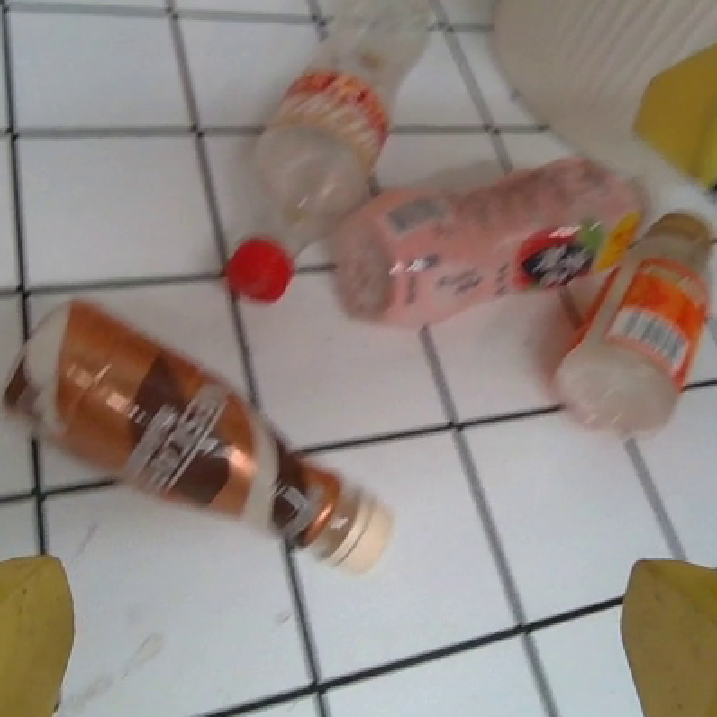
<question>With the red cap near <258, 271> as the fixed target, is the brown Nescafe bottle moved down or up in the image?</question>
<answer>Up.</answer>
<question>Would the fingertips overshoot the red cap near <258, 271> if the gripper advanced 10 cm?</question>
<answer>No.</answer>
<question>Which way, right or left, should the brown Nescafe bottle be shifted to be centred horizontally in the image?</question>
<answer>Right.</answer>
<question>For the red cap near <258, 271>, the stationary target, which direction must the brown Nescafe bottle be moved horizontally in the image?</question>
<answer>Right.</answer>
